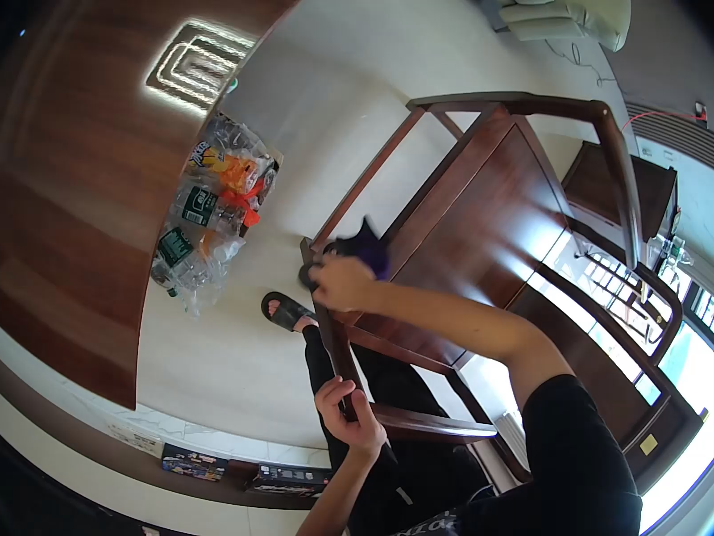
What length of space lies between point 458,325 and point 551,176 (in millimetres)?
511

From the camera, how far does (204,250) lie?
1.517ft

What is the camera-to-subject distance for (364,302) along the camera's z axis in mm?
434

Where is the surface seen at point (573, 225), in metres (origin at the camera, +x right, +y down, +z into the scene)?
(0.640, -0.138, 0.620)

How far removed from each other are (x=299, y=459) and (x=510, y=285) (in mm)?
1629

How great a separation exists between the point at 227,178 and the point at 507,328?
494 mm

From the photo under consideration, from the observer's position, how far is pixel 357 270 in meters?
0.457

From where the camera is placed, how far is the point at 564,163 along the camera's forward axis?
41.02 inches

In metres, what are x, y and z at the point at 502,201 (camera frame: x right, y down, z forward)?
(0.324, -0.153, 0.541)

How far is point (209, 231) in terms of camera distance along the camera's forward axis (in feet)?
1.512

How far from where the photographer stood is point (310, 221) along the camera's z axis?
89.0 centimetres

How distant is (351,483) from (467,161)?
58.7 cm

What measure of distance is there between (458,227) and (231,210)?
0.449 metres

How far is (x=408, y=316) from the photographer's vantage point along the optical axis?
1.244 ft

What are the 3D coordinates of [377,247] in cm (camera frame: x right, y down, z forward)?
(3.6, -3.7, 49.3)

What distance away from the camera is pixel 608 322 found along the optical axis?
0.443 meters

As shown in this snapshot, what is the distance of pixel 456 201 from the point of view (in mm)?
504
